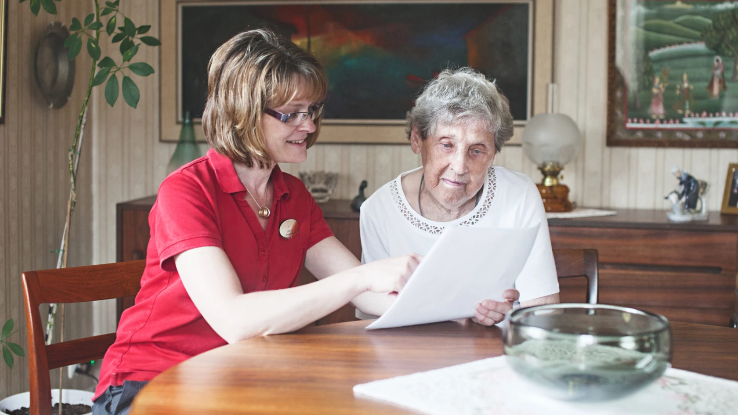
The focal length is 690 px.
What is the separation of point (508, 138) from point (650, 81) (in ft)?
5.44

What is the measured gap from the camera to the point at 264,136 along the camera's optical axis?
1.60 m

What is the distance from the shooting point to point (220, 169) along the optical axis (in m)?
1.58

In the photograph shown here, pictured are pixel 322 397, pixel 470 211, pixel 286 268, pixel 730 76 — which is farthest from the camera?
pixel 730 76

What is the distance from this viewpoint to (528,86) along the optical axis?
11.0 feet

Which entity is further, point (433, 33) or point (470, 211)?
point (433, 33)

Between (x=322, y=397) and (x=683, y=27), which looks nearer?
(x=322, y=397)

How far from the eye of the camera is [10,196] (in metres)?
2.77

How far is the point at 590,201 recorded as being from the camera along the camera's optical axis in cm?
341

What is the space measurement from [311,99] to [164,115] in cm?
221

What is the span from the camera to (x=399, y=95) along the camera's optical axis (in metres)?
3.47

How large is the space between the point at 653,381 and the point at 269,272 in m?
0.93

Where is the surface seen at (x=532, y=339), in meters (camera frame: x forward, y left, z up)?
(0.90, -0.21, -0.17)

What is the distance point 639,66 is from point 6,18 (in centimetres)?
275

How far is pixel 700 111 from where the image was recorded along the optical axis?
10.7 ft

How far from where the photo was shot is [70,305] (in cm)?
342

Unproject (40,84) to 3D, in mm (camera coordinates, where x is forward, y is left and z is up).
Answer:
(2916, 1389, 520)

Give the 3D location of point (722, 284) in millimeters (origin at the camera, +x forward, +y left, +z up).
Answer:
(2775, -1424, -311)

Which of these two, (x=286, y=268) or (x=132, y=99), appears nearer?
(x=286, y=268)

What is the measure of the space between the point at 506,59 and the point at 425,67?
15.6 inches

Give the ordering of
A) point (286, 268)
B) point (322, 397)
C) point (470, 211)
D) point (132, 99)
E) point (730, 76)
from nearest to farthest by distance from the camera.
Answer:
point (322, 397) < point (286, 268) < point (470, 211) < point (132, 99) < point (730, 76)

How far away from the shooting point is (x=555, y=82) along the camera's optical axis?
3375 millimetres

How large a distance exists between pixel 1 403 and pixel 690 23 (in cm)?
328
